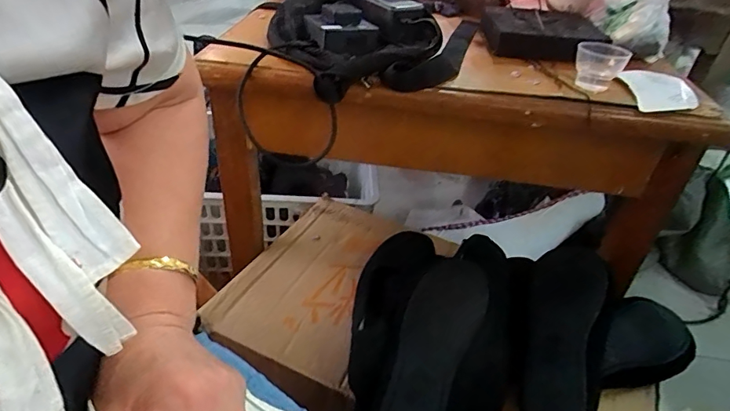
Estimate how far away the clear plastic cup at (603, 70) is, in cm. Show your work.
Opposite edges: (575, 55), (632, 55)
Physical size ~ 6.6 cm
Size in the image = 632 - 575 = 57 px
Focal length ~ 460 px
Depth = focal length * physical size / size in the image = 460 * 6.6 / 57 = 53.3 cm
